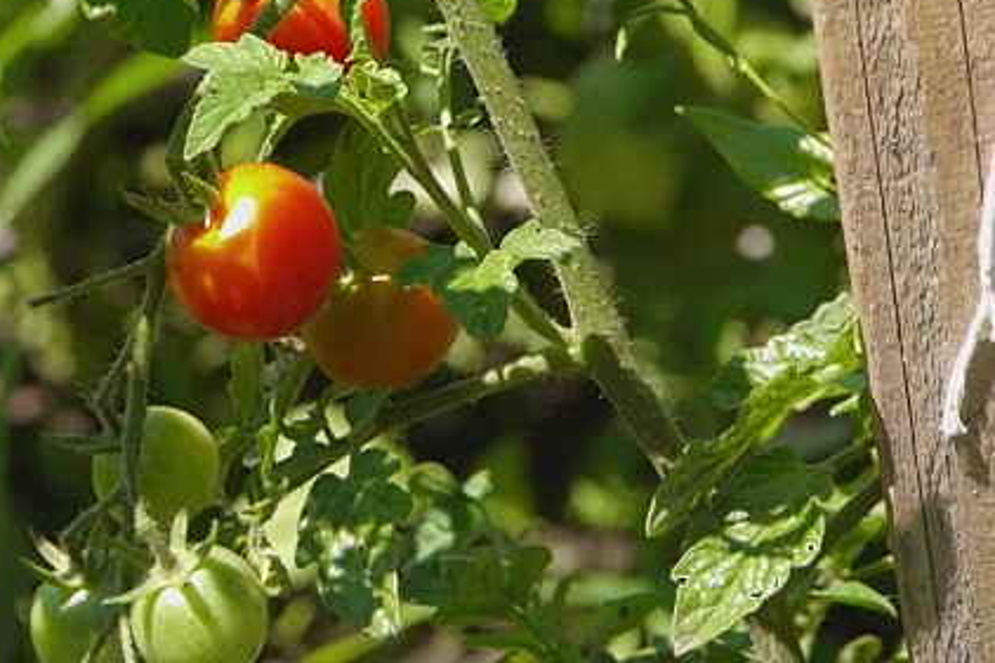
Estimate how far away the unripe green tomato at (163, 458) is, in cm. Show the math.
Opposite edges: (91, 464), (221, 464)
Physical size ~ 2.5 cm
Apparent size = 221 - 91 = 130 px
Focal length ~ 5370 px
Depth = focal length * physical size / apparent size = 5370 * 2.5 / 130 = 103.3 cm
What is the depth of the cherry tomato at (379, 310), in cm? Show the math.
Opposite edges: (423, 238), (341, 385)
Physical size ~ 3.3 cm
Apparent size = sqrt((423 - 341)**2 + (385 - 238)**2) = 168 px
Depth = focal length * physical size / apparent size = 5370 * 3.3 / 168 = 105.5 cm
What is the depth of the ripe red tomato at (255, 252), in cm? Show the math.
Opposite edges: (253, 162), (253, 341)
Physical size ~ 3.4 cm
Apparent size = 341 - 162 = 179 px
Depth = focal length * physical size / apparent size = 5370 * 3.4 / 179 = 102.0 cm
